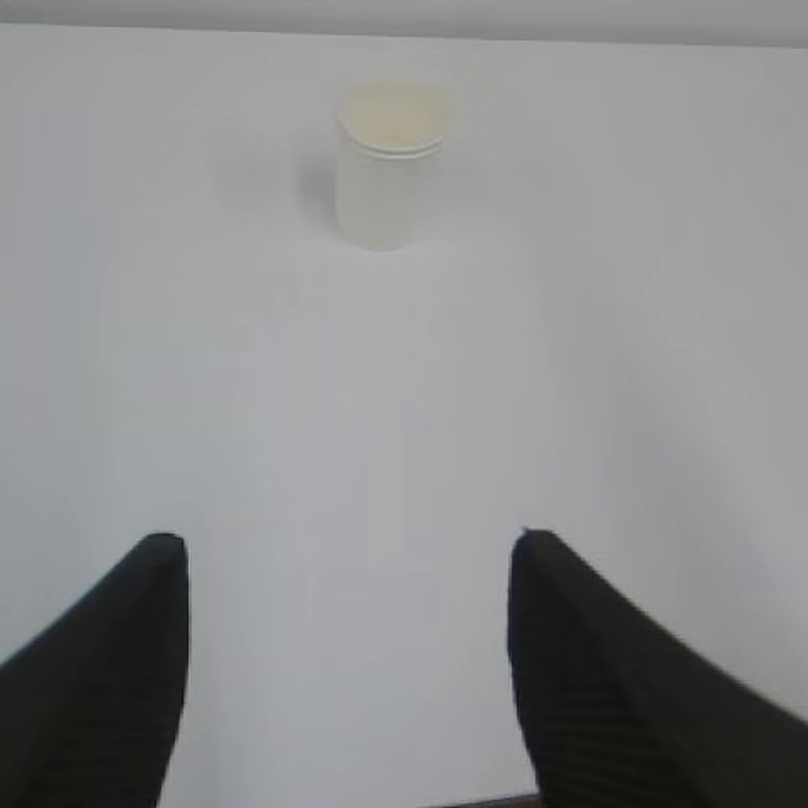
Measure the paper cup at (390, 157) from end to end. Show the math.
Physical size ≈ 9.7 cm
Edges: (389, 248), (392, 83)
Apparent size = √((392 − 389)² + (248 − 83)²) = 165 px
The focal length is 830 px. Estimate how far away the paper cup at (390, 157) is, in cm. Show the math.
Distance = focal length × physical size ÷ apparent size = 830 × 9.7 ÷ 165 = 48.8 cm
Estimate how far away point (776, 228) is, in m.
0.578
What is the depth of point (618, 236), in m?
0.555
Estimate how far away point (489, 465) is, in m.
0.433
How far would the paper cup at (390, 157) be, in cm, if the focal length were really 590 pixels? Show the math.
Distance = focal length × physical size ÷ apparent size = 590 × 9.7 ÷ 165 = 34.7 cm
